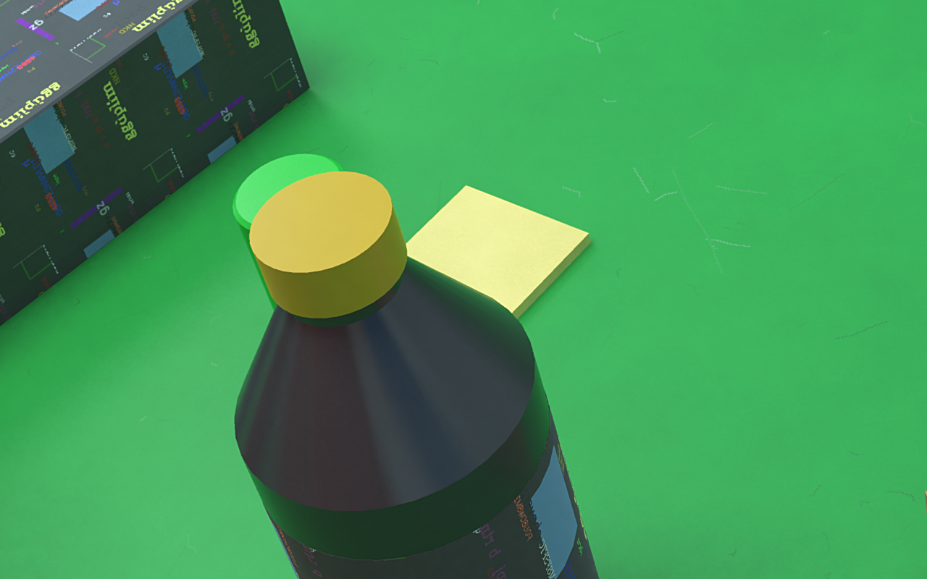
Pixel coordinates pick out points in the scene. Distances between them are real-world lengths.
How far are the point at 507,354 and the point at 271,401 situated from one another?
5.1cm

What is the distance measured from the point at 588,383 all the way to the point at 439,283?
0.565 ft

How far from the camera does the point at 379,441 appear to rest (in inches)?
15.86

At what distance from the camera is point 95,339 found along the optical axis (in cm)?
64.4

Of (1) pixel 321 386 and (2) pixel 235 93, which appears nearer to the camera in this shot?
(1) pixel 321 386

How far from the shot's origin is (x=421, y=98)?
697mm

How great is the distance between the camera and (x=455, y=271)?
2.041 ft

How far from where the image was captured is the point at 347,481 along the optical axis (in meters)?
0.406

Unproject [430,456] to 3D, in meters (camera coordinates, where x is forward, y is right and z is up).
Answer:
(0.405, -0.007, -0.035)

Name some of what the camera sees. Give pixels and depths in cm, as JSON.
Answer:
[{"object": "bottle", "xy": [396, 407], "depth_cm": 40.2}]

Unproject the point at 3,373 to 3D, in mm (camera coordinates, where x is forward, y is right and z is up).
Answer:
(642, -151, -28)

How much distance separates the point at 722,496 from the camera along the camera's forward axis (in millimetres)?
538

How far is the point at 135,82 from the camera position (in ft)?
2.160

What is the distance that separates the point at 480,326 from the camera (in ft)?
1.369

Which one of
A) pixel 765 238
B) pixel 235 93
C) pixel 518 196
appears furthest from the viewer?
pixel 235 93

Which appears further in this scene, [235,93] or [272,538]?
[235,93]

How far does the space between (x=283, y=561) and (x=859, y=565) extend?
0.162m

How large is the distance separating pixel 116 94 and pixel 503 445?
0.291m
